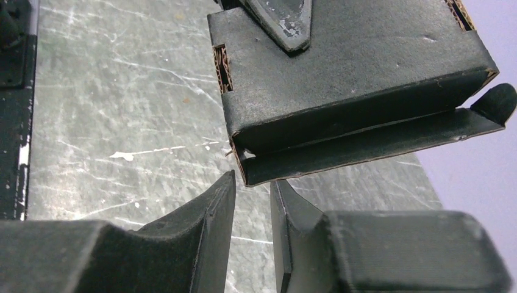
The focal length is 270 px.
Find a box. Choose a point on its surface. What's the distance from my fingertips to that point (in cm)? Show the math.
Where the fingertips would meet: at (253, 178), depth ≈ 14.9 cm
Box: at (350, 102), depth ≈ 12.4 cm
Ahead = object depth − fingertip depth = 12.4 − 14.9 = -2.5 cm
Right of the fingertips ≈ 4.7 cm
Down from the fingertips ≈ -3.9 cm
Distance = √(ahead² + right² + down²) = √((-2.5)² + 4.7² + (-3.9)²) = 6.6 cm
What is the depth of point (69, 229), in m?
0.033
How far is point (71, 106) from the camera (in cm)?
43.0
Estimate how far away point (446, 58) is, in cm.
12.4
